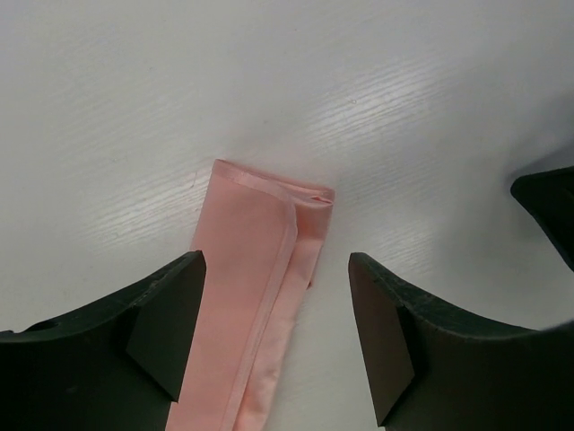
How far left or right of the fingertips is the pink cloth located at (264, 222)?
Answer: About 12 mm left, I think.
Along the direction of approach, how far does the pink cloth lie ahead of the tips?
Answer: Roughly 76 mm.
